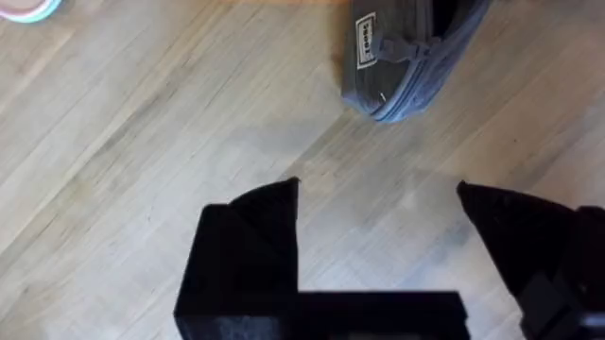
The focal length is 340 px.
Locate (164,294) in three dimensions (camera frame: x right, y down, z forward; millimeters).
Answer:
(-127, 114, 325)

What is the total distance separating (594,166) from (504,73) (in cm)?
11.1

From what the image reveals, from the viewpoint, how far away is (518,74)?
0.297 meters

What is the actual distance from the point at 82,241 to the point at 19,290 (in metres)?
0.082

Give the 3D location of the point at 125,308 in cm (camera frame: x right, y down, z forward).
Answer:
(-16.6, 12.8, 32.8)

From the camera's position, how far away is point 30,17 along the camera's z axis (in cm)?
31.1

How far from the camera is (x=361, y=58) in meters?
0.275

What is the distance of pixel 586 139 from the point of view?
11.62 inches

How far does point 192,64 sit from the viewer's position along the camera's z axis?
1.039 ft

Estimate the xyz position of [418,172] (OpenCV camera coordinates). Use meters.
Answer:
(0.105, -0.001, 0.307)

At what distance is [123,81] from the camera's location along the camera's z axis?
32.3 centimetres

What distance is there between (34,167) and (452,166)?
39.2 cm

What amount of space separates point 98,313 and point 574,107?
18.49 inches

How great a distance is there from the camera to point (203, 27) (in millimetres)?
315

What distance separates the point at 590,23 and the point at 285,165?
28.5cm

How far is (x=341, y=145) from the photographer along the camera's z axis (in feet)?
1.017

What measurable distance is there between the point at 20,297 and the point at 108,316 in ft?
0.299

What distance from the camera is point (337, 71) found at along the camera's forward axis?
307 millimetres
